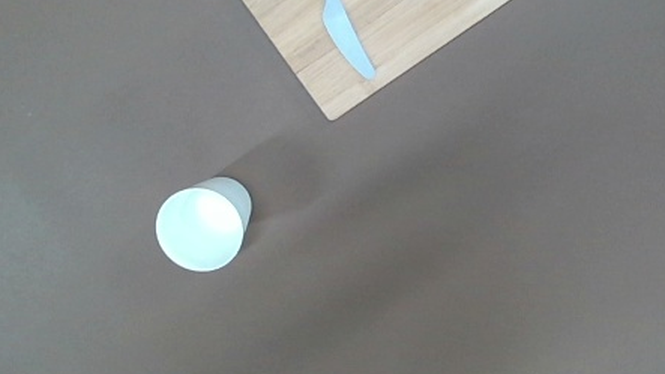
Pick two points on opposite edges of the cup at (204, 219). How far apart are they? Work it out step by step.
Actual size ≈ 7.4 cm
Edges: (192, 187), (222, 266)
Size in the image = sqrt((222 - 192)^2 + (266 - 187)^2) = 85 px
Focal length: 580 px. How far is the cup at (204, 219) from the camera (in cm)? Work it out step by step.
Distance = focal length * actual size / size in the image = 580 * 7.4 / 85 = 50.5 cm
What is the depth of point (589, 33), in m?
0.545
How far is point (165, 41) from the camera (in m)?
0.543
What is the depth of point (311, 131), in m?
0.566
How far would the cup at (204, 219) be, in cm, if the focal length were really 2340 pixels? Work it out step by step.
Distance = focal length * actual size / size in the image = 2340 * 7.4 / 85 = 203.7 cm
